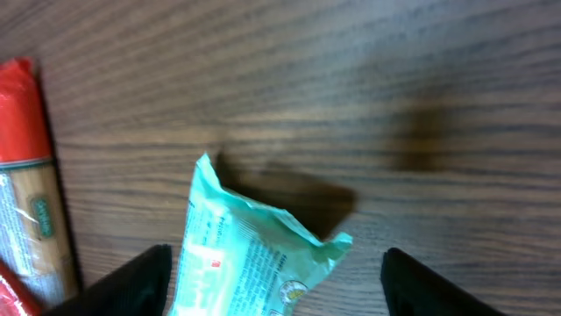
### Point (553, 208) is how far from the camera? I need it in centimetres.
Point (553, 208) sits about 10.8cm away.

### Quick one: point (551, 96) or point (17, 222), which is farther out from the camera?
I think point (17, 222).

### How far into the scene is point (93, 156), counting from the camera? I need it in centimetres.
Estimated at 18.8cm.

